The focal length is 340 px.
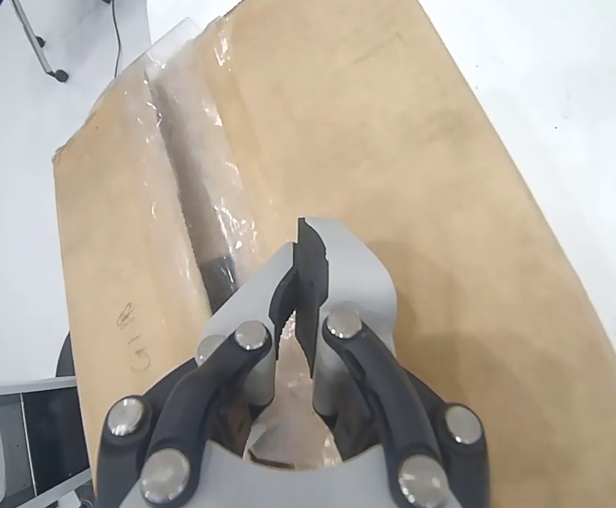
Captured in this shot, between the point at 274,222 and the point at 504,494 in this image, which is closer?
the point at 504,494

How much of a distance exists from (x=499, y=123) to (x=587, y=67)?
0.230 ft

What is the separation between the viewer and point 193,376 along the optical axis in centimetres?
7.4

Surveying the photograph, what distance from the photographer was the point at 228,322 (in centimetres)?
9.1

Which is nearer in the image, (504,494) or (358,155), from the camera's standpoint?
(504,494)

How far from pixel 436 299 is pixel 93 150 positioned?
0.22m

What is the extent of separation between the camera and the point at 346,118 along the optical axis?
0.13 m

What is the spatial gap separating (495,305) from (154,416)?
9.7 centimetres

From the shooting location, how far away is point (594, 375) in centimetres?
9.0

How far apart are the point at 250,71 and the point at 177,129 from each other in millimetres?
49

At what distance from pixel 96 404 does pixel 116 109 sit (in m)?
0.17

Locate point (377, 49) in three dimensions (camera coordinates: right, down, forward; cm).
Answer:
(2.6, -7.9, 12.9)

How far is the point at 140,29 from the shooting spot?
1.36 m

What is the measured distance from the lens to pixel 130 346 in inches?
6.82

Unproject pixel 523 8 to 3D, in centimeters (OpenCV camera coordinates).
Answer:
(16.9, -19.2, 25.2)

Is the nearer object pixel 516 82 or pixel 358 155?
pixel 358 155

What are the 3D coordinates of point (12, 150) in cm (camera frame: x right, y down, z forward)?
(-156.7, -54.1, 169.4)

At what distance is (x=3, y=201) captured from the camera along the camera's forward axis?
1.68 meters

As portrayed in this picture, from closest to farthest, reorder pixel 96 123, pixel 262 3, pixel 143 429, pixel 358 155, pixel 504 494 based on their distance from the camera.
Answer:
pixel 143 429, pixel 504 494, pixel 358 155, pixel 262 3, pixel 96 123

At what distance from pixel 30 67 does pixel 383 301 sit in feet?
8.04

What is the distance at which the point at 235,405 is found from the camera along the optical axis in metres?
0.08

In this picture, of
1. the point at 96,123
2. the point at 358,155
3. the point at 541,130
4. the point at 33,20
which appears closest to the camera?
the point at 358,155

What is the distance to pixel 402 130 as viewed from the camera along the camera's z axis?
0.12 meters
